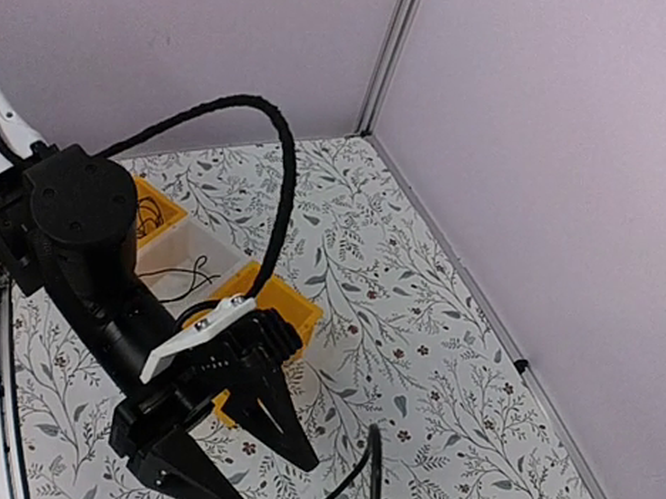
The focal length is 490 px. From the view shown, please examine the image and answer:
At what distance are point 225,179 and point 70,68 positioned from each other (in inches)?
13.67

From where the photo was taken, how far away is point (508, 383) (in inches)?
26.94

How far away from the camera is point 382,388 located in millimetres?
637

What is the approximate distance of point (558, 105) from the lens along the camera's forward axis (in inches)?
24.10

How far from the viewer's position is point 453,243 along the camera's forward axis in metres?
0.867

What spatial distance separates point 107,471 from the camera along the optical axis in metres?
0.480

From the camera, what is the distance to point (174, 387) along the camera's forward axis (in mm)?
245

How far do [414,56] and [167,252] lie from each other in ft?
1.940

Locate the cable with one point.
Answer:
(370,459)

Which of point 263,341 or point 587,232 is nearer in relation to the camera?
point 263,341

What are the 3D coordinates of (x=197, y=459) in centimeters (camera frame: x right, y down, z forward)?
(-7.3, 10.9, 23.2)

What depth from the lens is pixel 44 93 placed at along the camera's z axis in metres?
0.725

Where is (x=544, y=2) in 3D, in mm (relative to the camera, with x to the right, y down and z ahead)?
(297, -362, 592)

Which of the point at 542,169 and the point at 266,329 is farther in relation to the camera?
the point at 542,169

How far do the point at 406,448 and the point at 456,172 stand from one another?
48.4 cm

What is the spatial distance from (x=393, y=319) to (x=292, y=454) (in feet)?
1.469

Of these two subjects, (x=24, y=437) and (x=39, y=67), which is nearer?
(x=24, y=437)

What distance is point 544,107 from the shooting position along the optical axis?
24.98 inches
